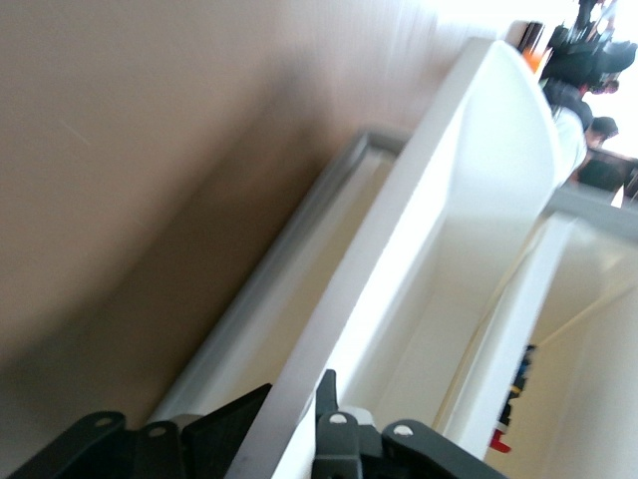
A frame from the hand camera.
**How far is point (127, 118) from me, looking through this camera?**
Depth: 12.9 cm.

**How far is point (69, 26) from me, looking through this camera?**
Depth: 10.3 cm.

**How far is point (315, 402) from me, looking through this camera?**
Depth: 13.1 cm.

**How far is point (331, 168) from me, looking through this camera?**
Depth: 27.2 cm.

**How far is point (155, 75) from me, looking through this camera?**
Depth: 13.0 cm.

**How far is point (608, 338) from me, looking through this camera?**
Depth: 24.7 cm.

